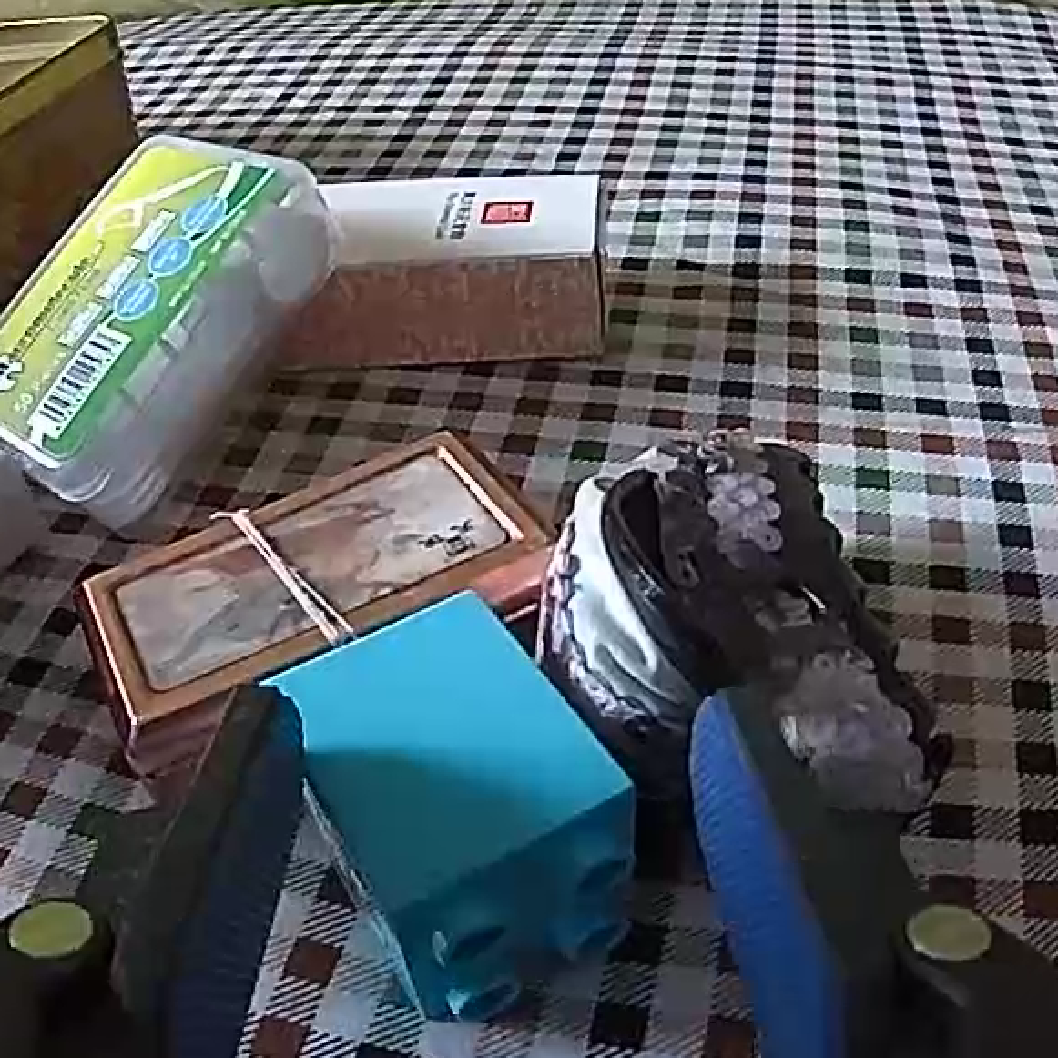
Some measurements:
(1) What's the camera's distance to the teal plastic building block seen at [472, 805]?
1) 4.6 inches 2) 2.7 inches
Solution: 1) 4.6 inches
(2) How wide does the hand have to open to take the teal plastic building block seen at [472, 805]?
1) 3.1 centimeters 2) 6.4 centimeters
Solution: 1) 3.1 centimeters
